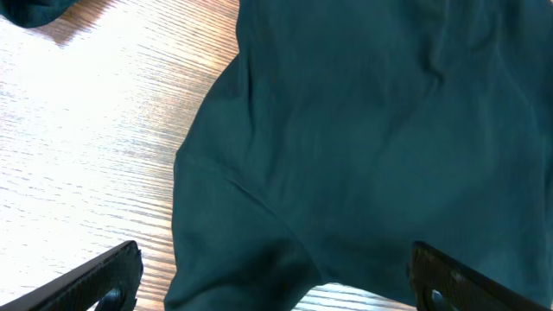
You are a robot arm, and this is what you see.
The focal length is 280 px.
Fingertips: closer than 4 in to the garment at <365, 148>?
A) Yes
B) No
B)

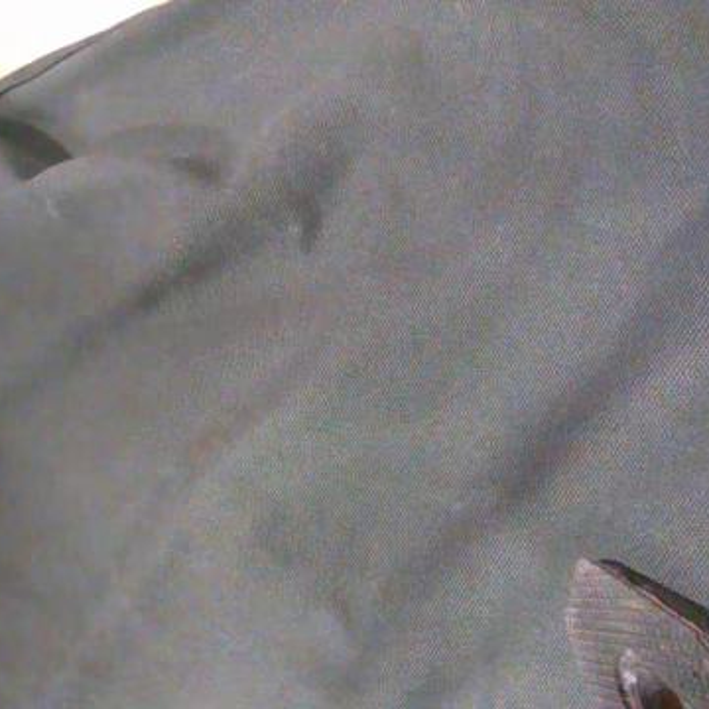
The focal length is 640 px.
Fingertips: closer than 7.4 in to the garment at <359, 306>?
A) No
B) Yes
B)

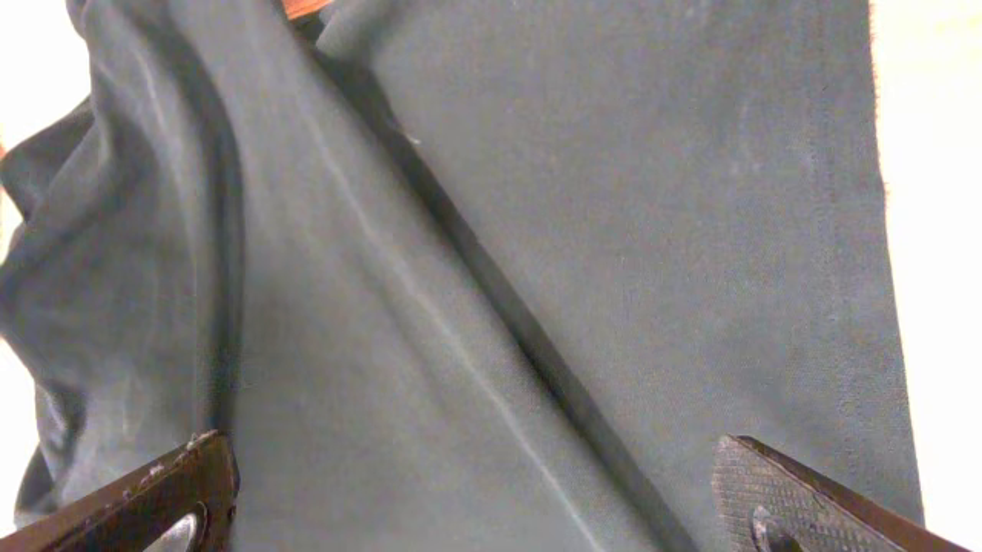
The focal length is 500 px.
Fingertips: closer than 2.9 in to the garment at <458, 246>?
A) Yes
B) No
B)

